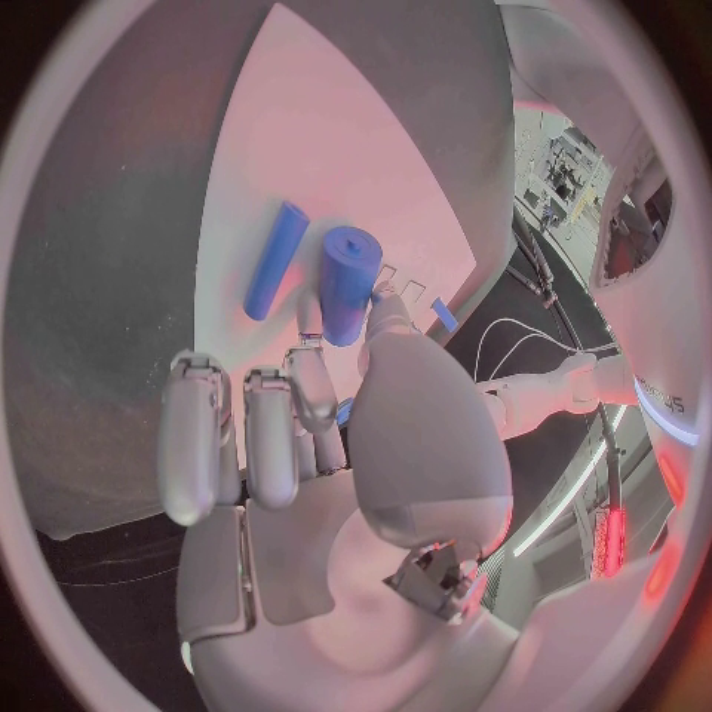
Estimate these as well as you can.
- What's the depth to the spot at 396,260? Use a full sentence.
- In this image, the depth of the spot at 396,260 is roughly 163 mm.
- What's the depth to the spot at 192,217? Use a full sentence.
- In this image, the depth of the spot at 192,217 is roughly 62 mm.
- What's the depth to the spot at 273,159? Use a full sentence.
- In this image, the depth of the spot at 273,159 is roughly 65 mm.
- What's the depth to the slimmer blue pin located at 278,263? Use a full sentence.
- In this image, the depth of the slimmer blue pin located at 278,263 is roughly 86 mm.
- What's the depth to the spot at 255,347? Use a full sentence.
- In this image, the depth of the spot at 255,347 is roughly 134 mm.
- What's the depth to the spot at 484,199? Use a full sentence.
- In this image, the depth of the spot at 484,199 is roughly 181 mm.
